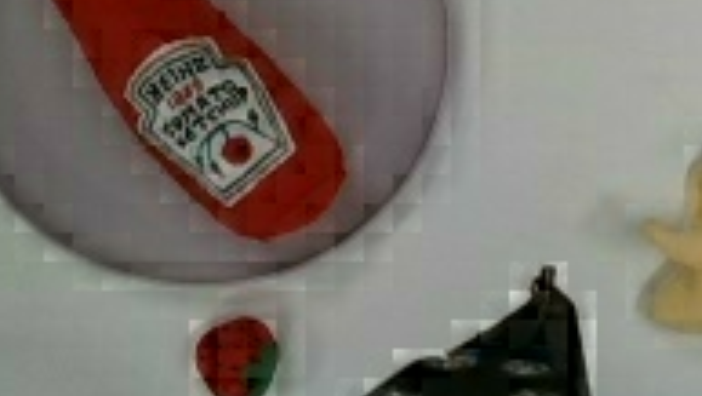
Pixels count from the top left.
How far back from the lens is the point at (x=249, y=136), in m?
0.511 metres.

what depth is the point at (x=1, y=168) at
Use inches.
23.2 inches.

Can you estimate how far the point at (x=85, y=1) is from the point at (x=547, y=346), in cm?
42.9 centimetres.

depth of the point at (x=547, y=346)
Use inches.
5.4 inches.

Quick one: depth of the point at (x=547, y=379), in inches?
5.0 inches.

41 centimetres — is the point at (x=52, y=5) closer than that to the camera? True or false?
False.

